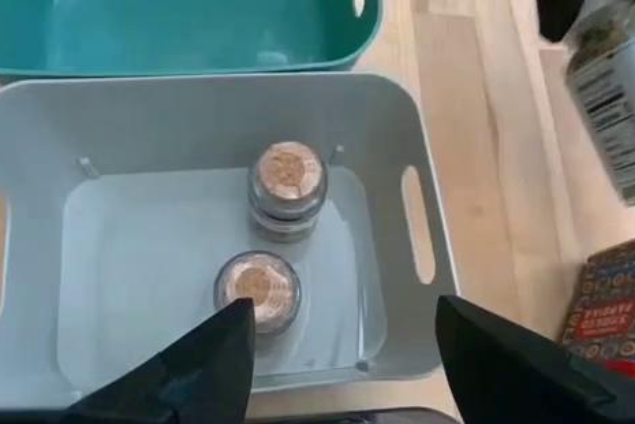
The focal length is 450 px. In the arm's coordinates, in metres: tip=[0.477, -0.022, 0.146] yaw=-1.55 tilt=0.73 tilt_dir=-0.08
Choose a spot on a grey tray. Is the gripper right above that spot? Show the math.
Grey tray: pixel (26, 151)
Going straight down, the gripper lands at: (295, 370)
Offset right in the image ≈ -0.132 m
Offset up in the image ≈ 0.092 m
Image right, in the arm's axes = (cos(yaw), sin(yaw)) = (cos(-1.55), sin(-1.55)) = (0.021, -1.000)
Image up, in the arm's axes = (-sin(yaw), cos(yaw)) = (1.000, 0.021)
Move = offset right * image right + offset up * image up = -0.132 * (0.021, -1.000) + 0.092 * (1.000, 0.021) = (0.089, 0.134) m
New position = tip + move = (0.477, -0.022) + (0.089, 0.134) = (0.566, 0.112) m
Length of the move = sqrt(0.089^2 + 0.134^2) = 0.161 m
Lined up (within 0.02 m)? 0.161 >= 0.02, so no
